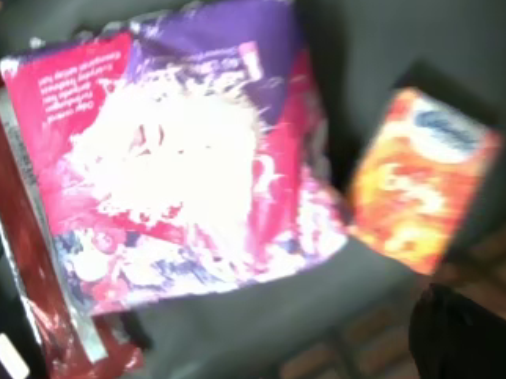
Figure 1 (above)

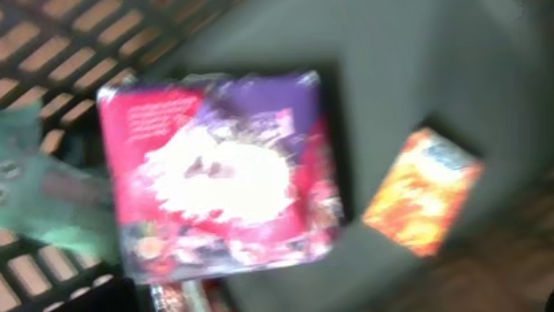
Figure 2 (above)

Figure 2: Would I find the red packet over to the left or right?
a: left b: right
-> a
